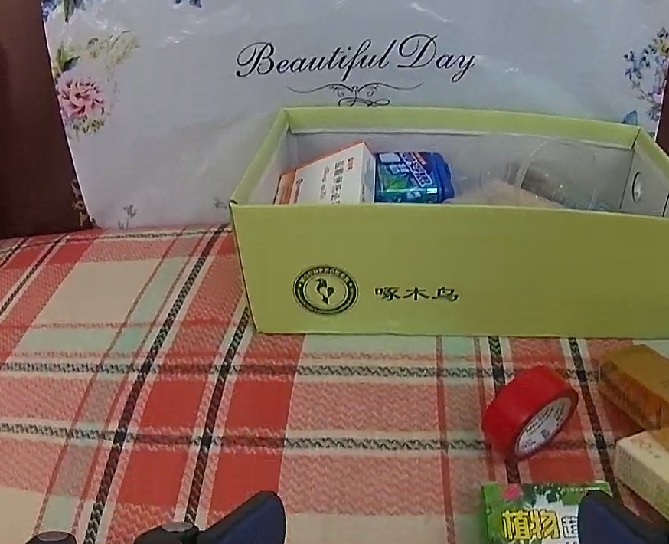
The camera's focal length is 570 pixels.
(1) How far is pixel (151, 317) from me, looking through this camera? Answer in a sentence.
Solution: The distance from the camera to pixel (151, 317) comes out to 36.7 cm.
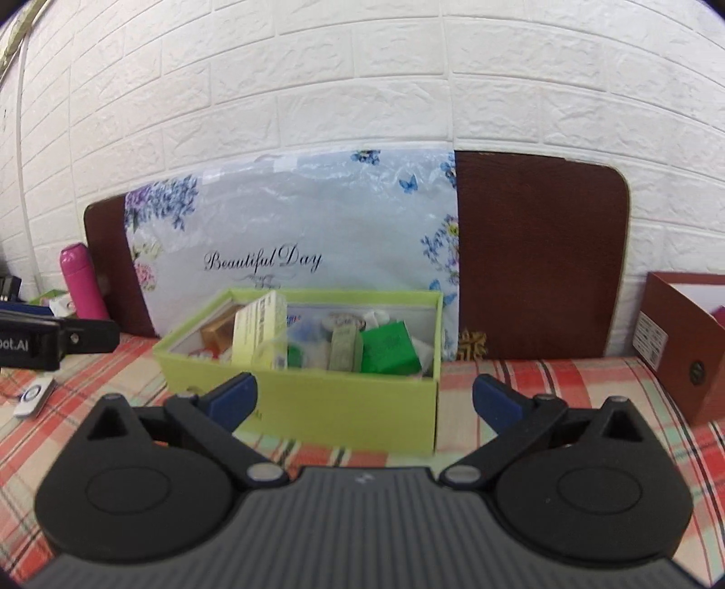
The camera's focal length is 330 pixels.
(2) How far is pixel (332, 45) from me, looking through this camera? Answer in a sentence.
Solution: The distance from the camera to pixel (332, 45) comes out to 31.3 cm.
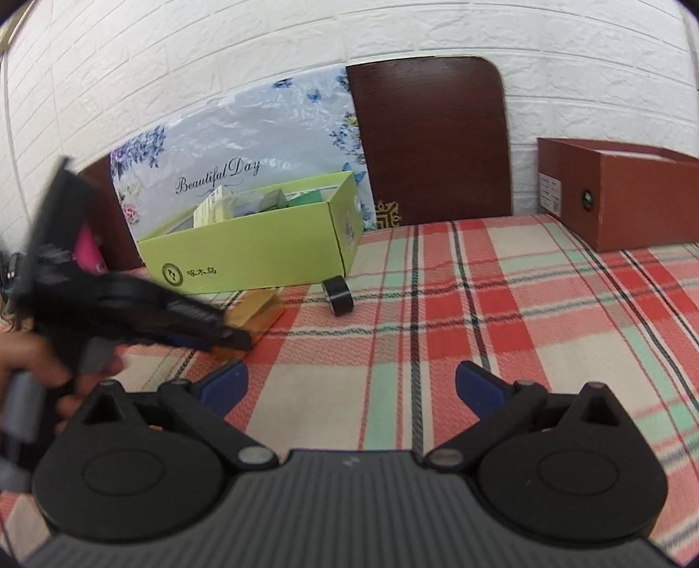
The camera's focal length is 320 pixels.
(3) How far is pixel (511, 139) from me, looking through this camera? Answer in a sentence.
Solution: The distance from the camera to pixel (511, 139) comes out to 40.6 cm.
